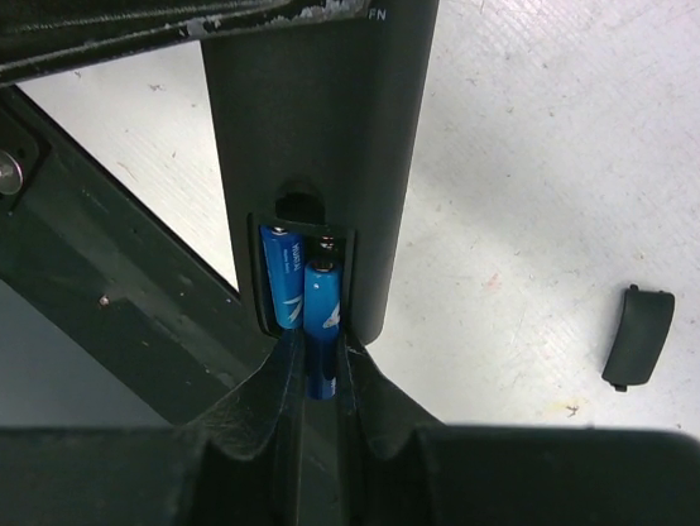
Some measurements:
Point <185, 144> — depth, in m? 0.297 m
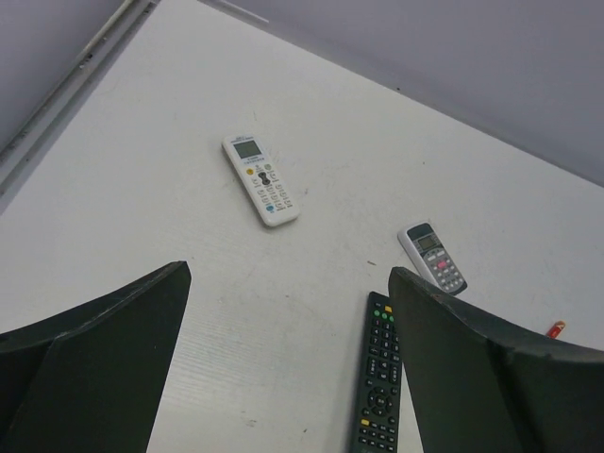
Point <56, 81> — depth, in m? 0.452 m
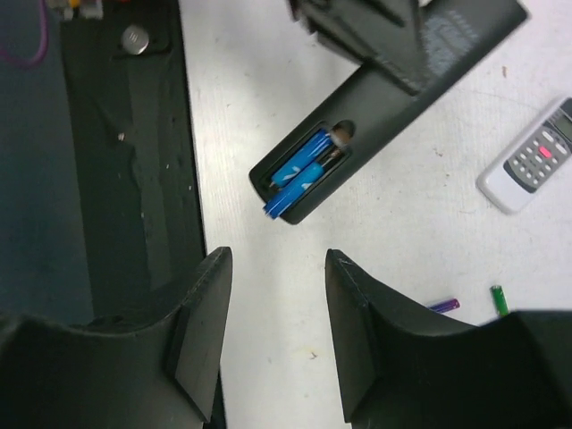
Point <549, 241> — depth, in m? 0.380 m
